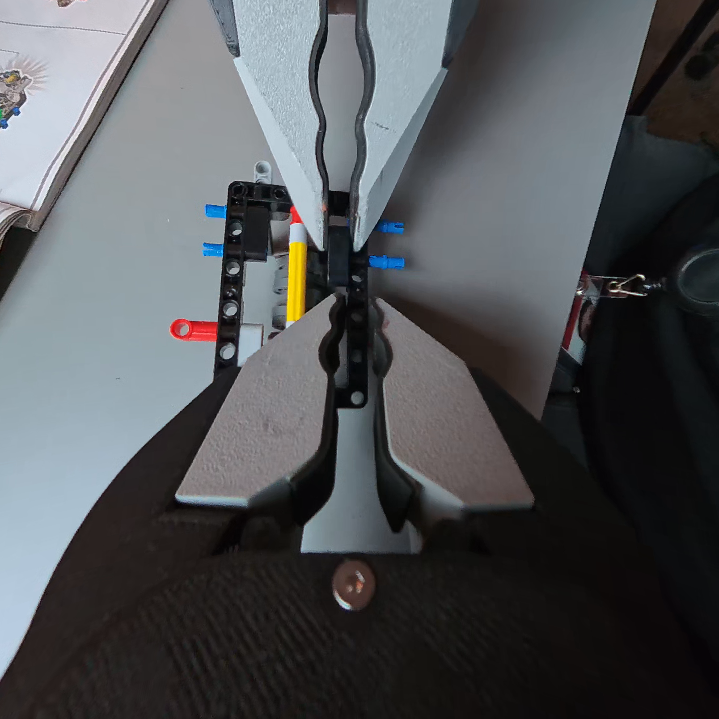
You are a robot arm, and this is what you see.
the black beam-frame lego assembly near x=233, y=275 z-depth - 5.3 inches.
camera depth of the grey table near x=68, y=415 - 6.7 inches.
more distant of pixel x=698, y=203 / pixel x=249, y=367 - Pixel x=698, y=203.
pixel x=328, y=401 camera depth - 3.4 inches.
